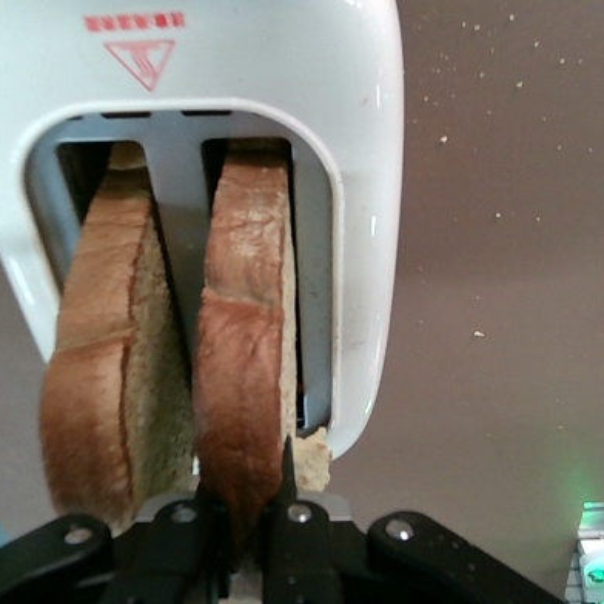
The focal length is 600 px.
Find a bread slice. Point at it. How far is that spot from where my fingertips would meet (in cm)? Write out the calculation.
Where the fingertips would meet: pixel (252, 466), depth: about 16.4 cm
Bread slice: pixel (245, 353), depth: about 13.4 cm
Forward = object depth - fingertip depth = 13.4 - 16.4 = -3.0 cm
Right of the fingertips: about 0.0 cm
Down from the fingertips: about -3.7 cm
Straight-line distance = sqrt(forward^2 + right^2 + down^2) = sqrt((-3.0)^2 + 0.0^2 + (-3.7)^2) = 4.8 cm
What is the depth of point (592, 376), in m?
0.446
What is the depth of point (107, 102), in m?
0.154
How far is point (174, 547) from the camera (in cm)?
10.6
